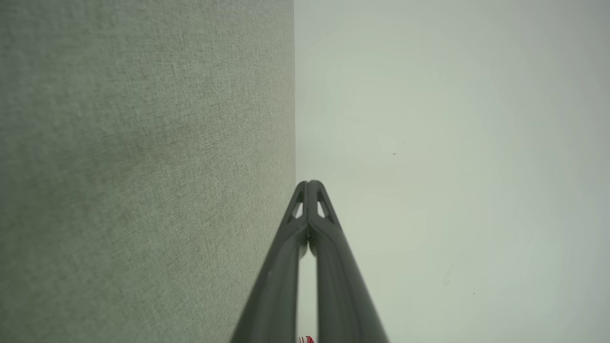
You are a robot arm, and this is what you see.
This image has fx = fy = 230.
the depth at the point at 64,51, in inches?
2.7
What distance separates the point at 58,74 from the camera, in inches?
2.7
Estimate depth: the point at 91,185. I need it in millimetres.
83
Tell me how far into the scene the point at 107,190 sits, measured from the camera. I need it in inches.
3.5
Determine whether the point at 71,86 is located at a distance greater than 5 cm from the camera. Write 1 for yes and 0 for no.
1
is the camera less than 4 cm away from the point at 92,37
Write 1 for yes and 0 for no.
0
